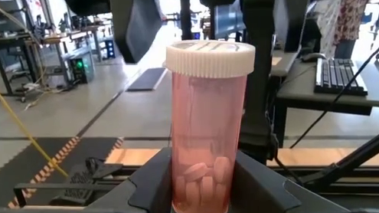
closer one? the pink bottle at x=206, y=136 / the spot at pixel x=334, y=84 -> pink bottle at x=206, y=136
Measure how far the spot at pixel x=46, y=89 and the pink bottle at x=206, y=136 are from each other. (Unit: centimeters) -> 468.0
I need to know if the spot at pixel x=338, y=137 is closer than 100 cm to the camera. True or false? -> false
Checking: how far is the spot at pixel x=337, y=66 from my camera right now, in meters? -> 1.104
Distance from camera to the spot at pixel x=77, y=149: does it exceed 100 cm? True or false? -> true
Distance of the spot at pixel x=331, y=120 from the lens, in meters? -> 2.733
